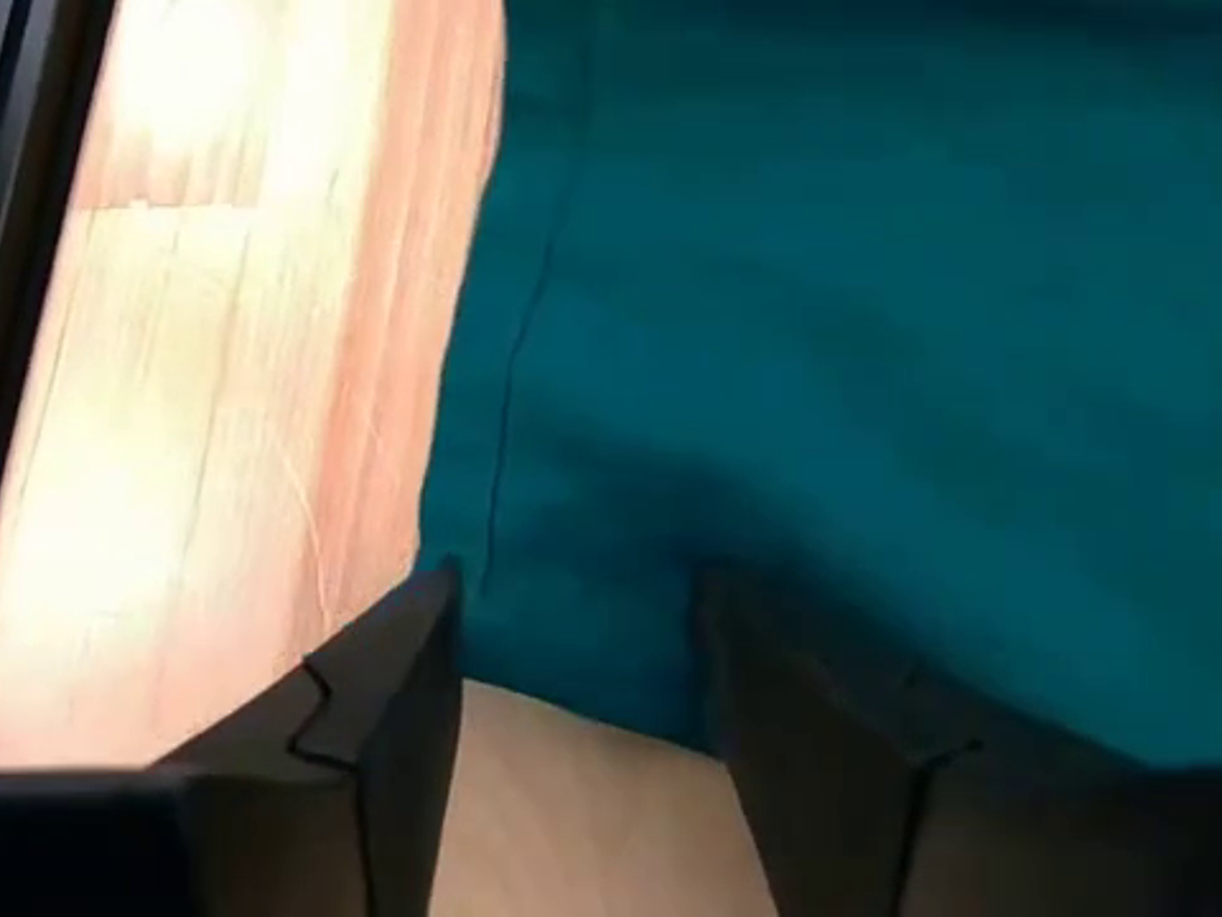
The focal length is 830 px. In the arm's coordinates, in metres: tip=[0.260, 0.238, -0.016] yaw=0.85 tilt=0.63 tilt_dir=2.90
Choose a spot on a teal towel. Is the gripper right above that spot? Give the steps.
Teal towel: pixel (892, 322)
Where the gripper would land: (596, 600)
Gap right in the image ≈ 0.038 m
Gap up in the image ≈ 0.035 m
Image right, in the arm's axes = (cos(yaw), sin(yaw)) = (cos(0.85), sin(0.85)) = (0.660, 0.751)
Image up, in the arm's axes = (-sin(yaw), cos(yaw)) = (-0.751, 0.660)
Move = gap right × image right + gap up × image up = 0.038 × (0.660, 0.751) + 0.035 × (-0.751, 0.660) = (-0.001, 0.052) m
Target = tip + move = (0.260, 0.238) + (-0.001, 0.052) = (0.259, 0.290) m
Length of the move = √((-0.001)² + 0.052²) = 0.052 m
Lined up (within 0.02 m)? 0.052 ≥ 0.02, so no
